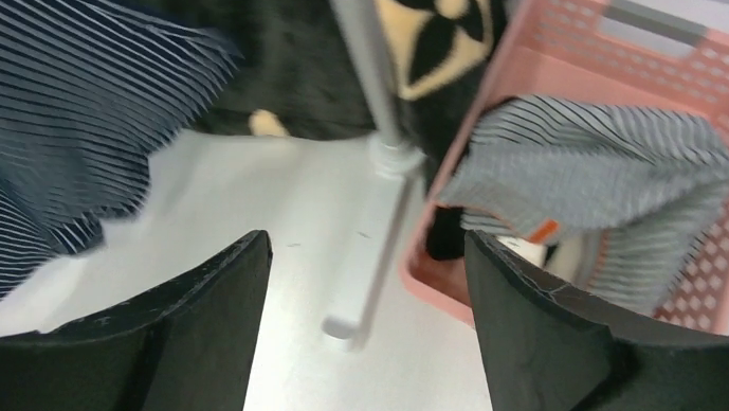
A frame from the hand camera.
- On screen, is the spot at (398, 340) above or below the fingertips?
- Below
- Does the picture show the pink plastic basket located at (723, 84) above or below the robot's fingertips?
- Above
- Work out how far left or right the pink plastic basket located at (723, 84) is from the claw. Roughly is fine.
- Right: 30 cm
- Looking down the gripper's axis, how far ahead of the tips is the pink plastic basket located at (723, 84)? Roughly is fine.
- ~23 cm
